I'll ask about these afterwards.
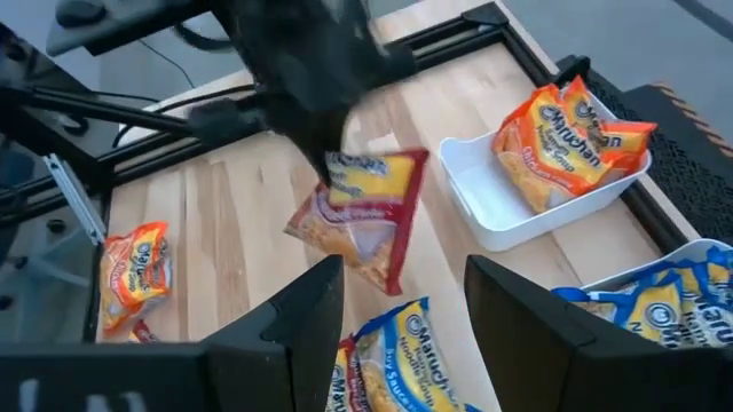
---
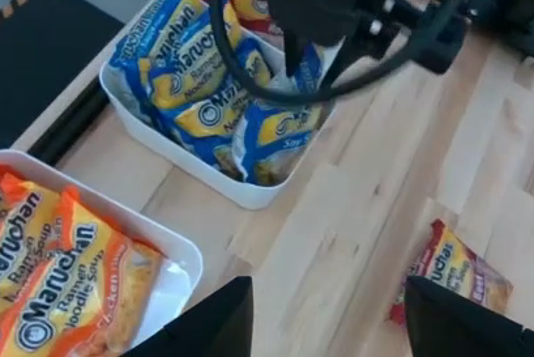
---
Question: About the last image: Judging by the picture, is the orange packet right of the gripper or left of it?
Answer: left

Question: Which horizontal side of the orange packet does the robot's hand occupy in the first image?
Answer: left

